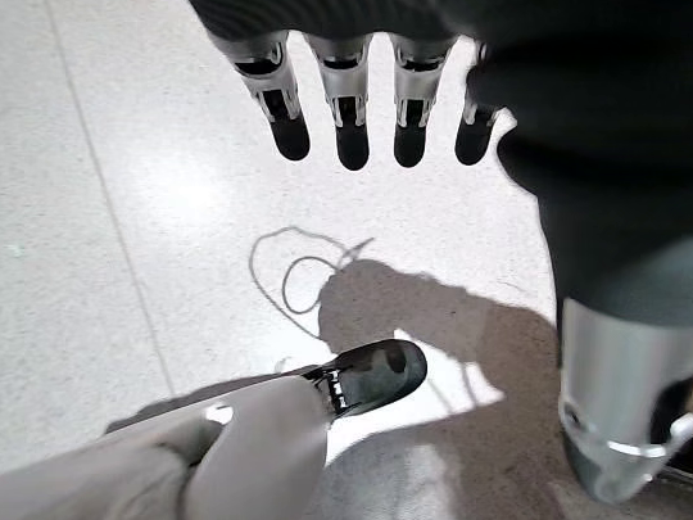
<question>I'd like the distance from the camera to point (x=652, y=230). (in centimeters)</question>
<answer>That's 5.9 cm.</answer>
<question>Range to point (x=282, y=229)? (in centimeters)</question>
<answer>I'd say 50.3 cm.</answer>
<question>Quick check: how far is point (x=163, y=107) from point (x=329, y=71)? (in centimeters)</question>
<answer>About 47.6 cm apart.</answer>
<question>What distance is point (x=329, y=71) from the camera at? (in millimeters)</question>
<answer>Approximately 151 mm.</answer>
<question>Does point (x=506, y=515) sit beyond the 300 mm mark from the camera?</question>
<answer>Yes</answer>
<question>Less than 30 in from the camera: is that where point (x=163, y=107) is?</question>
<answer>Yes</answer>
